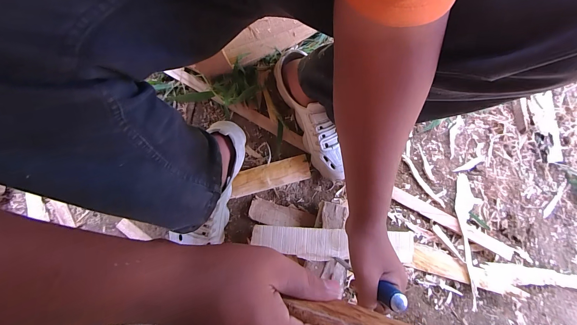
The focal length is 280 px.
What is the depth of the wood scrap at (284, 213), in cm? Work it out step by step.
Opposite edges: (249, 207), (313, 226)
Real size: about 14.1 cm
Apparent size = sqrt((313 - 249)^2 + (226 - 207)^2) = 67 px
Depth = focal length * real size / apparent size = 280 * 14.1 / 67 = 58.9 cm
